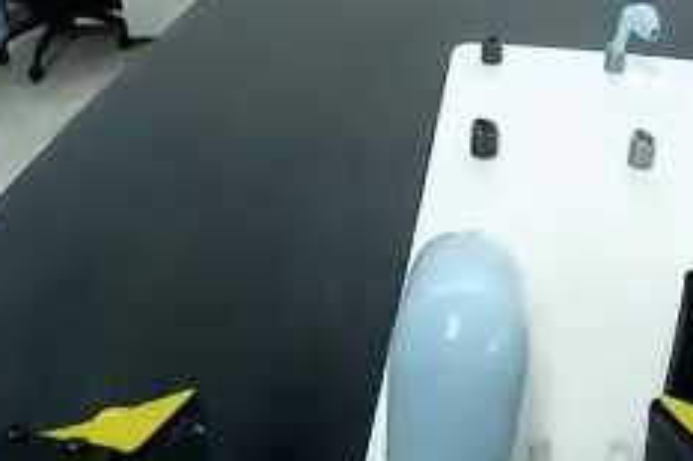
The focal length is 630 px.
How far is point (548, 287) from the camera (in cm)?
18.1
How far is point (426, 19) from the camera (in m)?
0.37
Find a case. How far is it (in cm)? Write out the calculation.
Position in the image: (456, 376)
Edges: (385, 380), (524, 380)
Size in pixels = 524 − 385 = 139 px
Actual size ≈ 2.3 cm
Distance from the camera = focal length × actual size ÷ size in pixels = 630 × 2.3 ÷ 139 = 10.4 cm
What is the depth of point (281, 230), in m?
0.21
